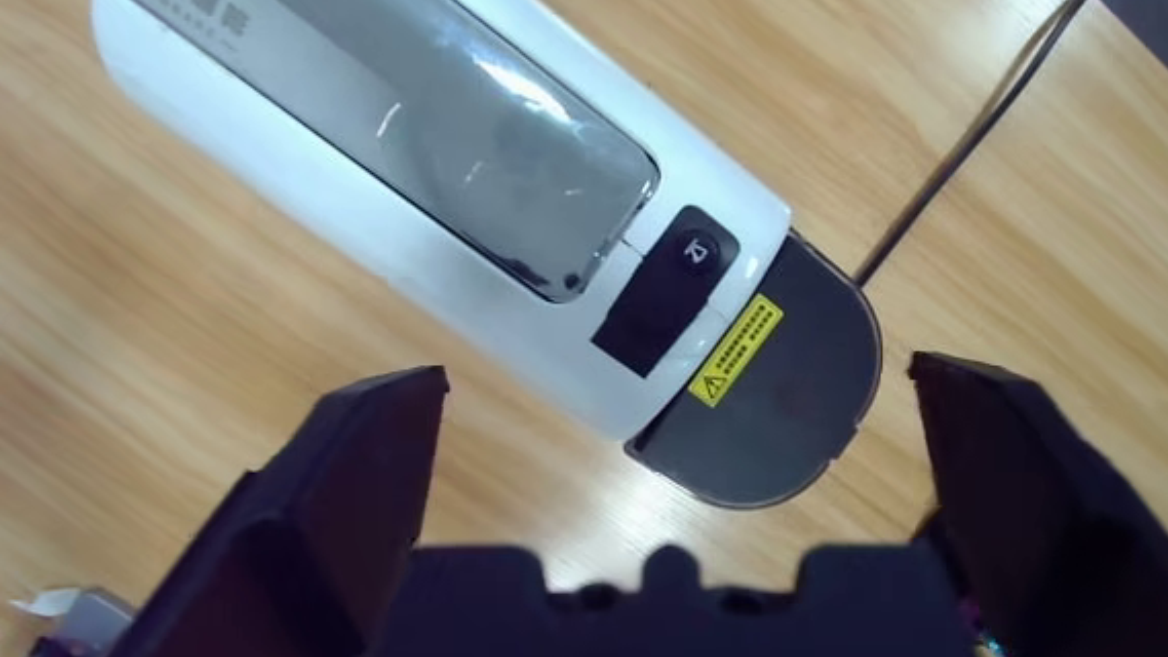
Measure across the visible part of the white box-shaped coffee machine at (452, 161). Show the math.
Actual span ≈ 9.3 cm
Opposite edges: (374, 270), (557, 18)
Apparent span = √((557 − 374)² + (270 − 18)²) = 311 px
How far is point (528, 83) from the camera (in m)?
0.17
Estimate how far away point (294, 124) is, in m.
0.16
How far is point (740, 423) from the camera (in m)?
0.23
